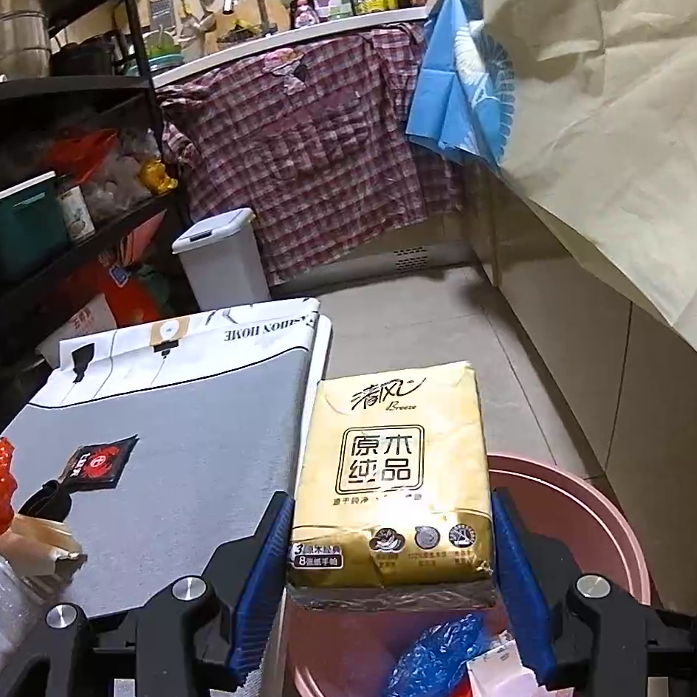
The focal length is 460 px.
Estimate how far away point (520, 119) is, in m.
0.417
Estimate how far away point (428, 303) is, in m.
1.233
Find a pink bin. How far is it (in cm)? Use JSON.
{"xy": [342, 658], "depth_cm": 33.7}
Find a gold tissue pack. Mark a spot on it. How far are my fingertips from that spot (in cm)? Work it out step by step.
Where the fingertips would meet: at (393, 517), depth ≈ 12.9 cm
Gold tissue pack: at (391, 529), depth ≈ 10.5 cm
Forward = object depth − fingertip depth = 10.5 − 12.9 = -2.4 cm
Right of the fingertips ≈ -0.1 cm
Down from the fingertips ≈ -0.4 cm
Distance = √(forward² + right² + down²) = √((-2.4)² + (-0.1)² + (-0.4)²) = 2.4 cm
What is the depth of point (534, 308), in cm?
76.2
